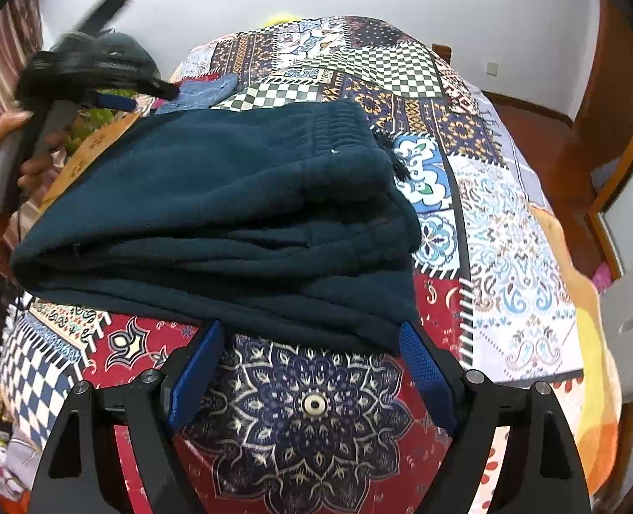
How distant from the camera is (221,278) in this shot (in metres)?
0.12

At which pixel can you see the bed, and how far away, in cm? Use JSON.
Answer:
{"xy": [507, 238], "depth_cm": 20.2}

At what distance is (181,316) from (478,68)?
75.79 inches

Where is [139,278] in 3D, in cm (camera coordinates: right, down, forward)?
(-9.3, 1.1, 11.6)

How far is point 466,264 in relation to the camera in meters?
0.21

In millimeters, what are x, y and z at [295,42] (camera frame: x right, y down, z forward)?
(-52, -597, 551)

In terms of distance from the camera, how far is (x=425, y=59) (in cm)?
38.4

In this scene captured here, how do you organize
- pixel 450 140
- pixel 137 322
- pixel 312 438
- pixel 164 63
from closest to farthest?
pixel 312 438 < pixel 137 322 < pixel 450 140 < pixel 164 63

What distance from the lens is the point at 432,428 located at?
13.0cm

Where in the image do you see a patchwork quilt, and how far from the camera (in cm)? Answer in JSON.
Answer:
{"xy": [406, 72], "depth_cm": 38.4}

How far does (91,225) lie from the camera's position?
96mm

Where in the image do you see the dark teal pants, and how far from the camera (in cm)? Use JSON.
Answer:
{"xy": [214, 212], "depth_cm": 10.2}

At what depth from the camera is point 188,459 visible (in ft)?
0.25

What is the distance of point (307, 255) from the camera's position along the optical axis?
0.358ft

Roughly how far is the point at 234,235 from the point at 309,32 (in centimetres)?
76.2

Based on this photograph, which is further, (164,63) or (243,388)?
(164,63)

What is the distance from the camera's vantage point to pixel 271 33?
0.57 meters

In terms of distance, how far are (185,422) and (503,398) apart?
0.10 m

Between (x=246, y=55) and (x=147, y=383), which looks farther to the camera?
(x=246, y=55)

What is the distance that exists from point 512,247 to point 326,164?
0.669ft
